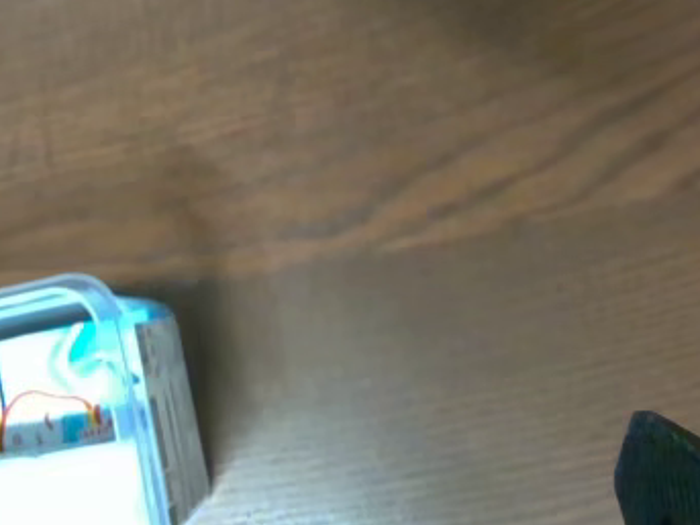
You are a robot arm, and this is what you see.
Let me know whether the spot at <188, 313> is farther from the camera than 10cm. yes
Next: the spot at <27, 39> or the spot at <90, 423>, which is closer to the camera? the spot at <90, 423>
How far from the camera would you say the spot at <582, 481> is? 32.1cm
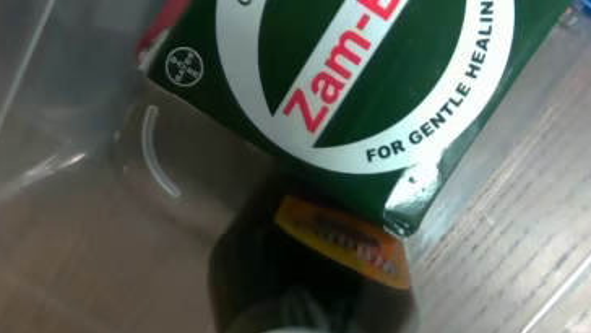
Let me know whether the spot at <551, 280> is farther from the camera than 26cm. no
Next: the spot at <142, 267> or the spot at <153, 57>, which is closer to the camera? the spot at <153, 57>
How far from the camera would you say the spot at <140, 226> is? 18.8cm
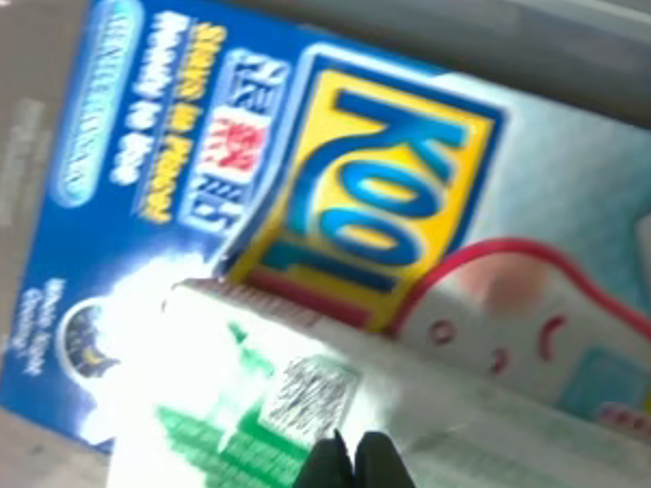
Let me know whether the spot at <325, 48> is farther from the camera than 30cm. no
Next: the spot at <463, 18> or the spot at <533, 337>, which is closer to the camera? the spot at <533, 337>
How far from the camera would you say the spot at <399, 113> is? 13.6cm
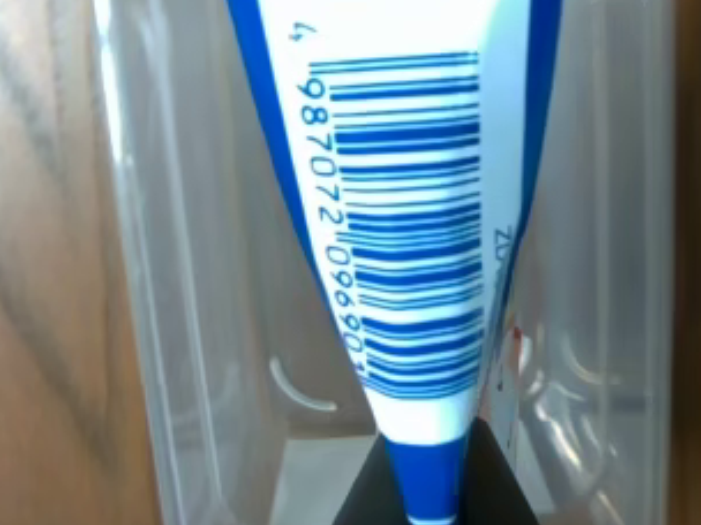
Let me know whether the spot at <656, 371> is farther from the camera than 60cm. no
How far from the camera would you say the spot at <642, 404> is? 30.0cm
